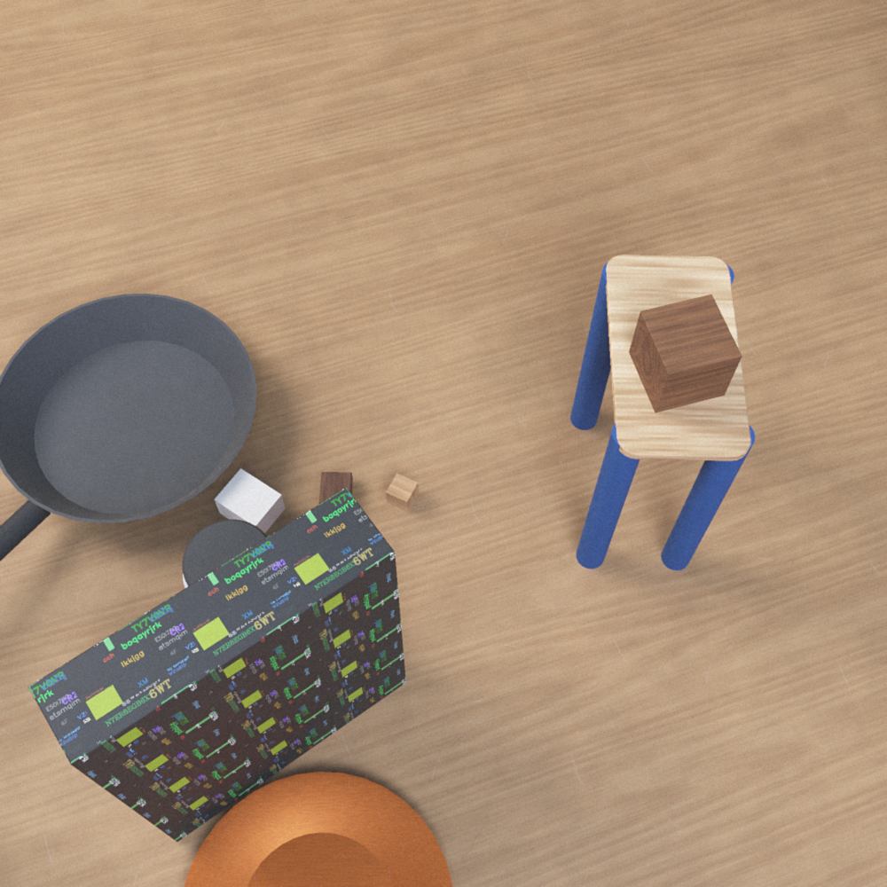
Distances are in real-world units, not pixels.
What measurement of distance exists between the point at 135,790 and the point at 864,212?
3.003ft

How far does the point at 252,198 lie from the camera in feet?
3.849

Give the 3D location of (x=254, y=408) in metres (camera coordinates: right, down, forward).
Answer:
(-0.171, -0.032, 1.002)

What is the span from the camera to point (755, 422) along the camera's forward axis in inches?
41.31

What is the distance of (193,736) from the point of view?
706 millimetres

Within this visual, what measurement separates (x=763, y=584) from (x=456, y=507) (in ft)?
0.915

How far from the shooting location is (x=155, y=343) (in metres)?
1.082

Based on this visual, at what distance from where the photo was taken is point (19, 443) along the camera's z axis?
1.012m

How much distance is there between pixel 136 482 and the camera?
1.012 m

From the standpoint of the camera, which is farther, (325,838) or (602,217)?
(602,217)

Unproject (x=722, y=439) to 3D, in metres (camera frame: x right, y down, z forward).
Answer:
(0.196, -0.003, 0.780)

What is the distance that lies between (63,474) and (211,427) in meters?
0.140

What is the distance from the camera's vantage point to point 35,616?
0.956 meters

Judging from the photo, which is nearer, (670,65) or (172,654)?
(172,654)

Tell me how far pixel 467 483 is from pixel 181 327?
0.317 metres

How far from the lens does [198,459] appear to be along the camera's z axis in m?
1.023

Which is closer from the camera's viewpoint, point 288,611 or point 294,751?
point 288,611

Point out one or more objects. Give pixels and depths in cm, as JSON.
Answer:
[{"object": "cube", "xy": [684, 353], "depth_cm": 75.0}, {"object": "box", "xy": [235, 671], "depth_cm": 66.3}]
